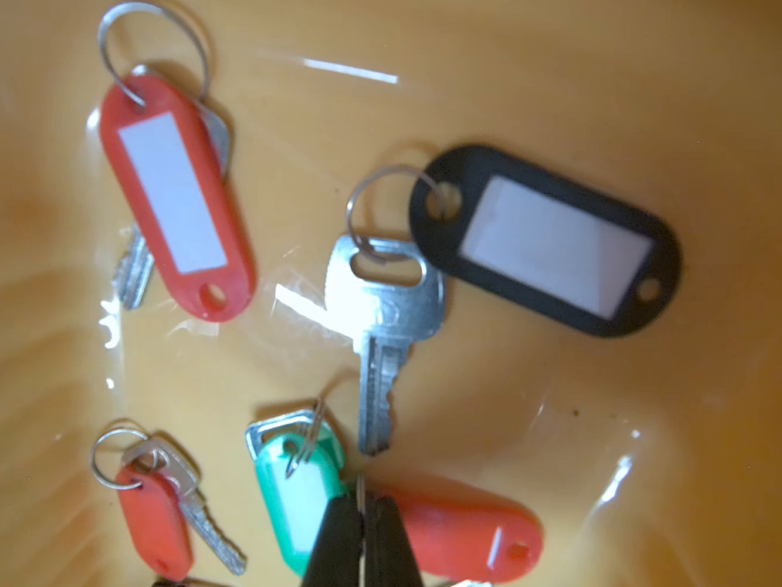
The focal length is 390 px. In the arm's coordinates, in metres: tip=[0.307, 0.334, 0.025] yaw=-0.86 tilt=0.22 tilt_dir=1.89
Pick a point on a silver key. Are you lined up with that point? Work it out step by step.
Silver key: pixel (391, 317)
Going straight down, the gripper lands at: (381, 482)
Gap right in the picture ≈ 0.002 m
Gap up in the picture ≈ 0.046 m
Picture right, in the arm's axes = (cos(yaw), sin(yaw)) = (cos(-0.86), sin(-0.86)) = (0.652, -0.758)
Picture up, in the arm's axes = (-sin(yaw), cos(yaw)) = (0.758, 0.652)
Move = gap right × picture right + gap up × picture up = 0.002 × (0.652, -0.758) + 0.046 × (0.758, 0.652) = (0.036, 0.028) m
New position = tip + move = (0.307, 0.334) + (0.036, 0.028) = (0.343, 0.362) m
Distance to move = √(0.036² + 0.028²) = 0.046 m
Lined up (within 0.02 m)? 0.046 ≥ 0.02, so no
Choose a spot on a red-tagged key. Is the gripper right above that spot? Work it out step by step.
Red-tagged key: pixel (160, 153)
Going straight down, the gripper lands at: (381, 482)
Gap right in the picture ≈ -0.046 m
Gap up in the picture ≈ 0.078 m
Picture right, in the arm's axes = (cos(yaw), sin(yaw)) = (cos(-0.86), sin(-0.86)) = (0.652, -0.758)
Picture up, in the arm's axes = (-sin(yaw), cos(yaw)) = (0.758, 0.652)
Move = gap right × picture right + gap up × picture up = -0.046 × (0.652, -0.758) + 0.078 × (0.758, 0.652) = (0.029, 0.086) m
New position = tip + move = (0.307, 0.334) + (0.029, 0.086) = (0.336, 0.420) m
Distance to move = √(0.029² + 0.086²) = 0.091 m
Lined up (within 0.02 m)? 0.091 ≥ 0.02, so no
